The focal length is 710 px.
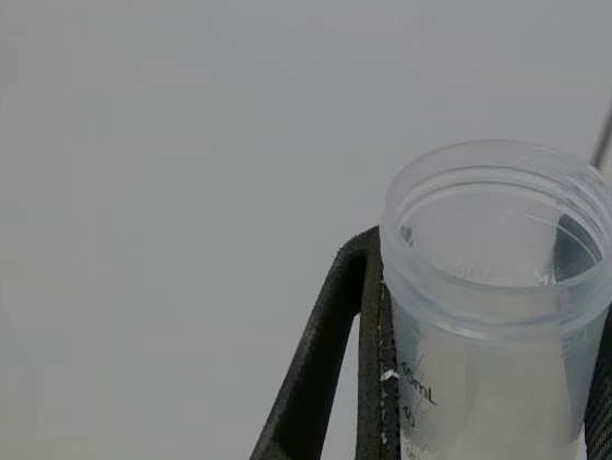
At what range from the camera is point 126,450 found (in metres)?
0.44

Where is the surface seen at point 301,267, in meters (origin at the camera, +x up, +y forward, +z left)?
(-0.019, 0.367, 0.001)

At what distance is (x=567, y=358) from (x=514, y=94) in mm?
201

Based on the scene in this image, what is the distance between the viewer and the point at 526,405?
136 millimetres

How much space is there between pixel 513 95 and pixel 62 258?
0.846 feet

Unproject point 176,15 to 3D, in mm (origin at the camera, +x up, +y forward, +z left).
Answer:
(99, 352, 58)

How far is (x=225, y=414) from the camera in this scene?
409 mm

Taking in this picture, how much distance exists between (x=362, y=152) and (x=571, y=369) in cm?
21.7

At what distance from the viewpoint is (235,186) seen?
36.7cm

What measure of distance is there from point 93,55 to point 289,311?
0.16 m

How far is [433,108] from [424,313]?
0.20 meters

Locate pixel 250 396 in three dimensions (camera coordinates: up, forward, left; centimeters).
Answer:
(-9.2, 40.0, 3.0)

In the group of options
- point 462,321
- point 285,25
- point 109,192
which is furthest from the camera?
point 109,192

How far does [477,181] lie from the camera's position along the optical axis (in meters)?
0.16

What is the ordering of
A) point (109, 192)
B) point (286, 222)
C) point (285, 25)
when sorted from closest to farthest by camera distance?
point (285, 25), point (286, 222), point (109, 192)

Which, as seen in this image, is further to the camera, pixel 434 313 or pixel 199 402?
pixel 199 402

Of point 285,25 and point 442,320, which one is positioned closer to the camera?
point 442,320

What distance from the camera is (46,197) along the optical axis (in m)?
0.41

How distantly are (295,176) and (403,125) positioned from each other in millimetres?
60

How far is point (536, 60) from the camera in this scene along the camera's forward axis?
300mm

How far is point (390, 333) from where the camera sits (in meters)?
0.14

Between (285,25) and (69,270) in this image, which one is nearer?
(285,25)

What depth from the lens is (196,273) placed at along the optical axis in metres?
0.39
